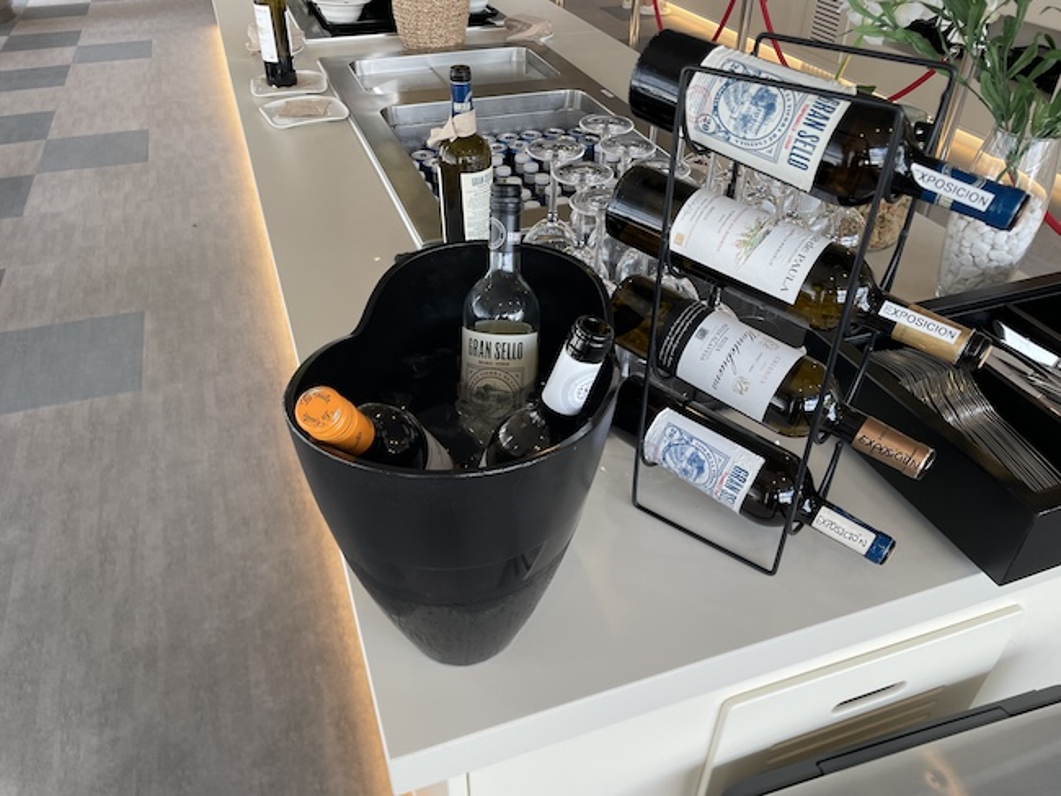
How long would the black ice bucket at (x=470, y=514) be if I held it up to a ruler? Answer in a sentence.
I'd guess 28.6cm.
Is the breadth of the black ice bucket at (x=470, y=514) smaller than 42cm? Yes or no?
yes
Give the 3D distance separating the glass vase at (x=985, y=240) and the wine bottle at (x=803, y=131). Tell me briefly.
Around 55.1cm.
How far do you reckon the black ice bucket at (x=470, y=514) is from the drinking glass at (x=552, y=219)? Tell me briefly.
Straight line: 67.7cm.
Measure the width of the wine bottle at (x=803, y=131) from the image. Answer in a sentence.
I'd estimate 7.7cm.
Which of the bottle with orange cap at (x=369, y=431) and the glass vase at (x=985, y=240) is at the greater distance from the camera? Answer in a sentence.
It's the glass vase.
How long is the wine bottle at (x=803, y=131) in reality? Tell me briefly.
Looks like 29.6cm.
